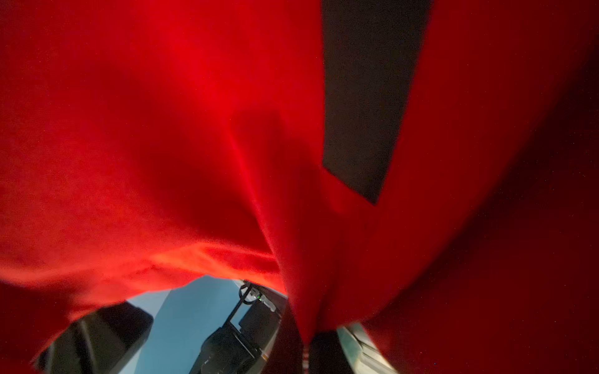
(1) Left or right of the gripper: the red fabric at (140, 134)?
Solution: left
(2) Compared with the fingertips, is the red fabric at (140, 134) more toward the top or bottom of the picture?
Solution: top
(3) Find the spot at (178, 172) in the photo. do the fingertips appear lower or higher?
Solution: lower
